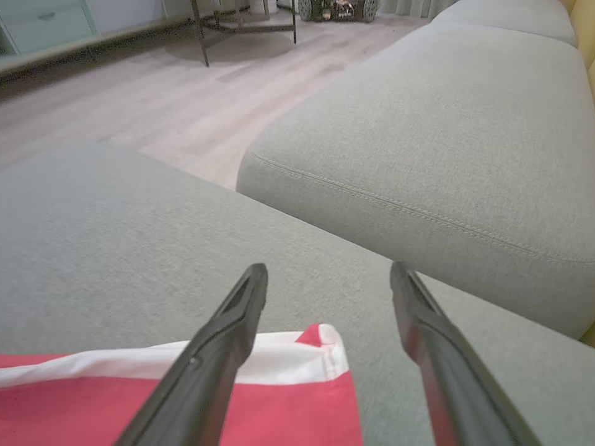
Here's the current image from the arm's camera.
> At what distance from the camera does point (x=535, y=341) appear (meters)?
0.212m
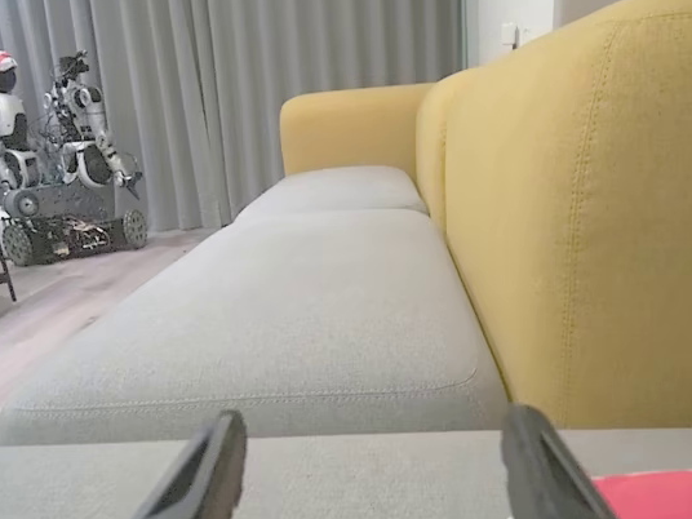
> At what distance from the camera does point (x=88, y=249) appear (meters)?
3.337m
